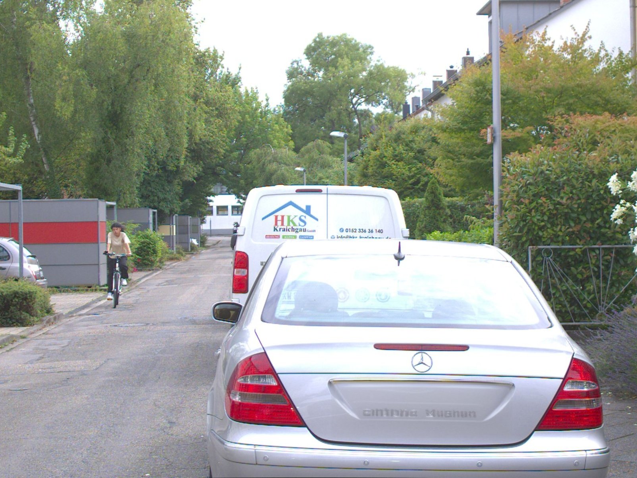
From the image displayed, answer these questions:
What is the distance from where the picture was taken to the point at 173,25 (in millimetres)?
47968

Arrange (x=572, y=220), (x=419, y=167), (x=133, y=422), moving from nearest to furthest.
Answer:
(x=133, y=422), (x=572, y=220), (x=419, y=167)

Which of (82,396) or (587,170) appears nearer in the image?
(82,396)

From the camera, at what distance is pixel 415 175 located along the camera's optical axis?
34906 mm

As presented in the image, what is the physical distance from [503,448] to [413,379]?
17.7 inches

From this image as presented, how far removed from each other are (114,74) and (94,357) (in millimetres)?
32826

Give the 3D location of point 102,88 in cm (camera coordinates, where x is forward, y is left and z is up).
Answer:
(4732, 749, 520)

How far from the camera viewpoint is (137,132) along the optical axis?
51516 mm

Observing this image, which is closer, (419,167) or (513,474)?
(513,474)

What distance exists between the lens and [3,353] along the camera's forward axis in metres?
17.7

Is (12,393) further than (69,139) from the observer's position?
No

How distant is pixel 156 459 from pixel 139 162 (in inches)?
1695

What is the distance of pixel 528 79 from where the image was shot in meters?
19.4

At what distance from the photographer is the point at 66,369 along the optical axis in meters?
14.9

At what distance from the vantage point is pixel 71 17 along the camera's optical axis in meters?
50.2

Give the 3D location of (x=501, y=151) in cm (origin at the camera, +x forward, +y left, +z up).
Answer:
(1945, -260, 123)

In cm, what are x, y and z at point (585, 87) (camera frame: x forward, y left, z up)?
(1836, -358, 202)

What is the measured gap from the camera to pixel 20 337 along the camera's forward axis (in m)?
19.1

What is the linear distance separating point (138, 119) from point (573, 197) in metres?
37.3

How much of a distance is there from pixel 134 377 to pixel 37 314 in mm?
9008

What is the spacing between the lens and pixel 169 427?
1039 cm

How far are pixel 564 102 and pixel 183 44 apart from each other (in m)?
32.4

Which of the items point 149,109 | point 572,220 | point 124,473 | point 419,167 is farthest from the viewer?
point 149,109
